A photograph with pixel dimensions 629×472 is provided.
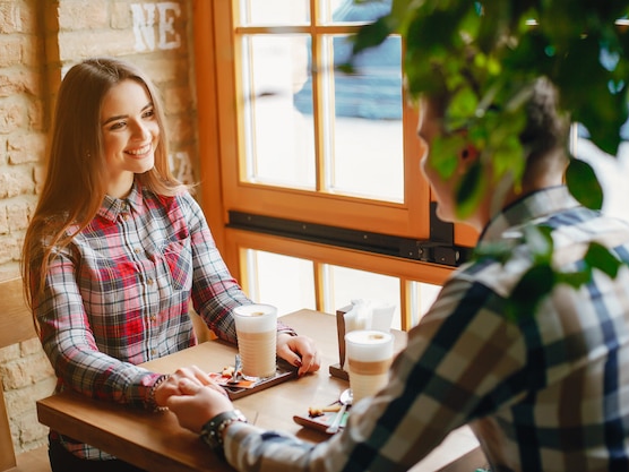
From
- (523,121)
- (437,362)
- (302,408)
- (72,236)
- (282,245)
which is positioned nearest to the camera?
(523,121)

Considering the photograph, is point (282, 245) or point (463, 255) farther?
point (282, 245)

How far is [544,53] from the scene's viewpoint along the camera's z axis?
2.32 feet

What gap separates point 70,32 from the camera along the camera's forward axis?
8.55ft

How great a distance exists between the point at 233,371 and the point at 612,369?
2.86ft

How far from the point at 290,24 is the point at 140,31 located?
44 centimetres

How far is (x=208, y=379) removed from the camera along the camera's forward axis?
1718 millimetres

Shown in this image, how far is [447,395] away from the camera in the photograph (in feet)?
3.89

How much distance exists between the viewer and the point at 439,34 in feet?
2.34

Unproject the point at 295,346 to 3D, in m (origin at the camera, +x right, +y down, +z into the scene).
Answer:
(-0.04, 0.22, 1.92)

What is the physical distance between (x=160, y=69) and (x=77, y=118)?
77 cm

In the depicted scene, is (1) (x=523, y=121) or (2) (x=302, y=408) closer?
(1) (x=523, y=121)

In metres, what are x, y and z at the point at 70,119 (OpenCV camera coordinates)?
(-0.55, -0.26, 2.15)

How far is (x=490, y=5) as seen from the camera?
2.30 feet

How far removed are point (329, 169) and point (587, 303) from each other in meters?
1.63

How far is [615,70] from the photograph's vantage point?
73 cm

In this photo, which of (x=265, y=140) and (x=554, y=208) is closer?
(x=554, y=208)

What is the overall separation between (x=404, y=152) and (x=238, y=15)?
0.73m

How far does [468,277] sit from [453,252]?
1281 millimetres

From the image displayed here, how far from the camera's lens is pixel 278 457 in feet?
4.46

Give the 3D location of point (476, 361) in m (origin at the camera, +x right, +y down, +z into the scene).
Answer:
(0.20, 0.15, 1.17)

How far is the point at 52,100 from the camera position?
2.63 m

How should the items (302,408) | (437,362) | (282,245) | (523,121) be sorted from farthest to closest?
1. (282,245)
2. (302,408)
3. (437,362)
4. (523,121)
